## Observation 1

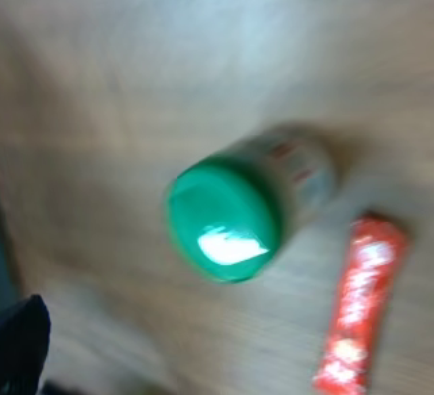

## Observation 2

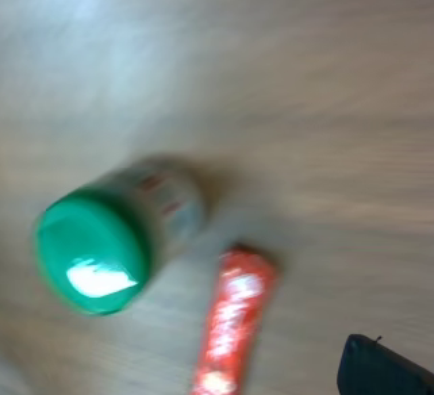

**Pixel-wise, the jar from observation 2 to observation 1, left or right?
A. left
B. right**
B

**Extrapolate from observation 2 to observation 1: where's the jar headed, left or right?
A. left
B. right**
B

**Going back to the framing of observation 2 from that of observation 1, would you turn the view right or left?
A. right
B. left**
A

